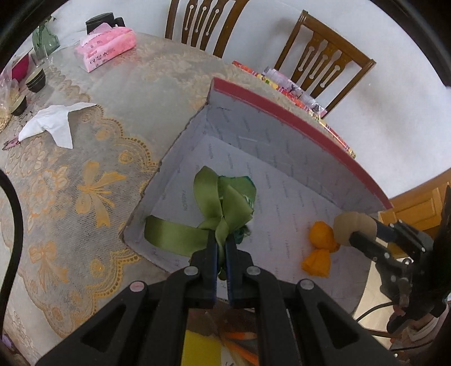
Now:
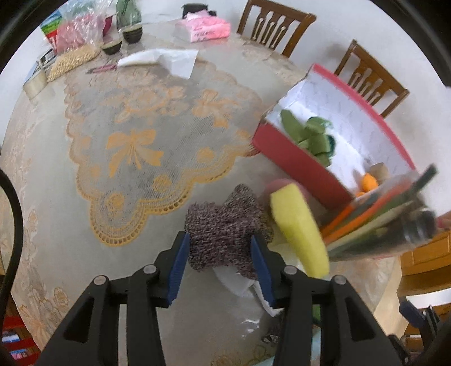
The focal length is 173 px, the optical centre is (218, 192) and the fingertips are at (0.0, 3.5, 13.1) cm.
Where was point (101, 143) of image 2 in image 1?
[26, 257]
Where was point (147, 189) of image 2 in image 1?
[70, 304]
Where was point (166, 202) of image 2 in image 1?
[85, 314]
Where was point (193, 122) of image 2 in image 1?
[79, 224]
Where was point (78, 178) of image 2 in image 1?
[27, 290]
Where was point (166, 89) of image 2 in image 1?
[53, 175]
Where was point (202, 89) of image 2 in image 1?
[84, 164]
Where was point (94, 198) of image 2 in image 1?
[44, 308]
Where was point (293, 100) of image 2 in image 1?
[198, 137]
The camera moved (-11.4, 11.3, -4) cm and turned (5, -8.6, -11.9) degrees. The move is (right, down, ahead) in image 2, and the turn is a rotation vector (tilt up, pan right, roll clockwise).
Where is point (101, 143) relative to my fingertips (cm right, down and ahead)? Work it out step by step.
Same point in image 1: (26, 257)
Lens distortion: too large to triangulate
Estimated depth ≈ 18.7 cm
Right of the camera ≈ -15.7 cm
Down from the camera ≈ -6.6 cm
From the fingertips = (right, down, depth) − fingertips = (-15.7, -6.6, 18.7) − (0.0, 3.5, 13.1) = (-15.7, -10.1, 5.6) cm
Would closing now pinch that exact spot? no
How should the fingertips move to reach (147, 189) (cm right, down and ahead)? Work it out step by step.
Same point in image 1: (70, 304)
Lens distortion: too large to triangulate
Estimated depth ≈ 17.3 cm
Right of the camera ≈ -7.5 cm
Down from the camera ≈ -0.3 cm
From the fingertips = (right, down, depth) − fingertips = (-7.5, -0.3, 17.3) − (0.0, 3.5, 13.1) = (-7.5, -3.8, 4.2) cm
Would closing now pinch that exact spot? no
